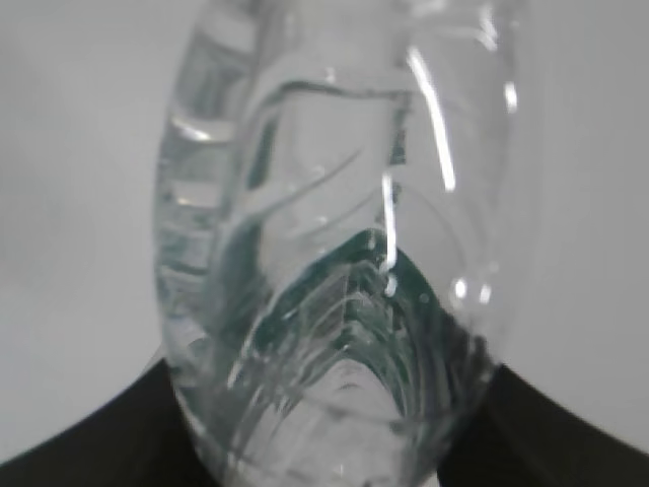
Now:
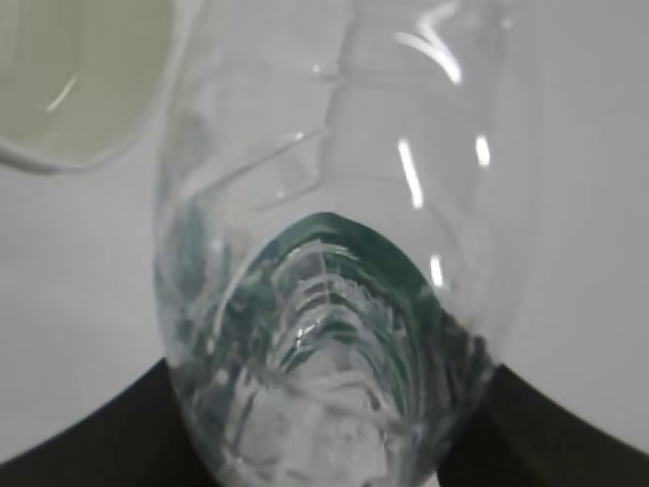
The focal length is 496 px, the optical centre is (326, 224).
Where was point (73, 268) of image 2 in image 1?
[52, 107]
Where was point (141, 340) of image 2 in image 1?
[90, 210]
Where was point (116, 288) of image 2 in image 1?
[86, 147]
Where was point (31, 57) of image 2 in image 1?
out of view
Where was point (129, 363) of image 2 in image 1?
[70, 228]
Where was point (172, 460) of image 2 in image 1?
on the gripper
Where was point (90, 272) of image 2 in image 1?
[67, 119]
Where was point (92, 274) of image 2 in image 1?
[69, 122]
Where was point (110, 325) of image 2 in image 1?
[66, 181]
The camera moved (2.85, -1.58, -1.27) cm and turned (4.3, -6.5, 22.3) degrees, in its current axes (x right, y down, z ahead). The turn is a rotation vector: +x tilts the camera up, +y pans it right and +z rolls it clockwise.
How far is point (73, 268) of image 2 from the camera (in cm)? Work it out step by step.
Match in image 1: (52, 107)
Lens distortion: small
Without the rotation = (52, 107) rotated by (-4.3, 6.5, -22.3) degrees = (107, 245)
Disparity in x = 107 - 73 = 34 px
Pixels from centre = 107 - 326 = -219 px
Depth = (focal length * move right - pixels from centre * move ahead) / disparity = (496 * 2.85 - (-219) * (-1.27)) / 34 = (1413.6 - 278.13) / 34 = 1135.47 / 34 = 33.4 cm
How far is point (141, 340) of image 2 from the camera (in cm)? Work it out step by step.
Match in image 1: (90, 210)
Lens distortion: small
Without the rotation = (90, 210) rotated by (-4.3, 6.5, -22.3) degrees = (172, 323)
Disparity in x = 172 - 141 = 31 px
Pixels from centre = 172 - 326 = -154 px
Depth = (focal length * move right - pixels from centre * move ahead) / disparity = (496 * 2.85 - (-154) * (-1.27)) / 31 = (1413.6 - 195.58) / 31 = 1218.02 / 31 = 39.3 cm
